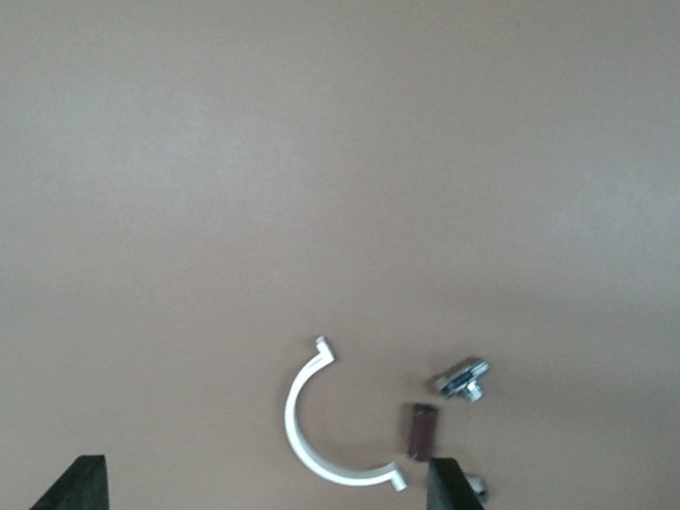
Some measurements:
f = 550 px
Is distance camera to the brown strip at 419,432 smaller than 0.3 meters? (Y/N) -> N.
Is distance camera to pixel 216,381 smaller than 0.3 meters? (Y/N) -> N.
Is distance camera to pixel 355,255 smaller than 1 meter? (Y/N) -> Y.
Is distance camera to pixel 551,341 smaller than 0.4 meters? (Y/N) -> N.
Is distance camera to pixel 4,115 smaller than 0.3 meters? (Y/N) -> N.
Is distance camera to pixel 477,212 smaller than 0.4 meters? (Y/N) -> N.
